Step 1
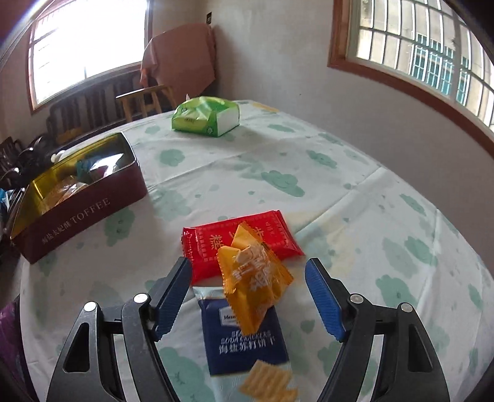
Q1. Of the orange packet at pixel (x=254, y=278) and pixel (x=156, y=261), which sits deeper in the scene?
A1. Pixel (x=156, y=261)

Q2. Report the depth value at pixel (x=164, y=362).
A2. 9.9 centimeters

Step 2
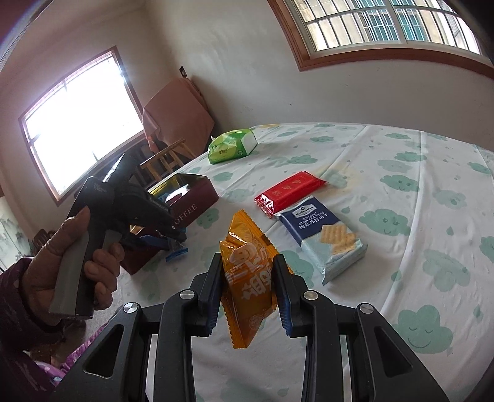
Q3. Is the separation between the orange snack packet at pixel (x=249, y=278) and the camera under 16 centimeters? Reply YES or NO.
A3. YES

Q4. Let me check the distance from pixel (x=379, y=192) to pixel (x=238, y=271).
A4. 23.9 centimeters

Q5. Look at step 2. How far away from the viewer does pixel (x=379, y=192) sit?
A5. 22.3 centimeters

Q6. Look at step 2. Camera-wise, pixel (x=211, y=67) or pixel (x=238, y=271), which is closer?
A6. Pixel (x=238, y=271)

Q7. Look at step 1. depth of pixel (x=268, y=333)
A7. 11.2 centimeters

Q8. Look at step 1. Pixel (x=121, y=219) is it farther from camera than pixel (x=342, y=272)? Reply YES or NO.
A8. YES

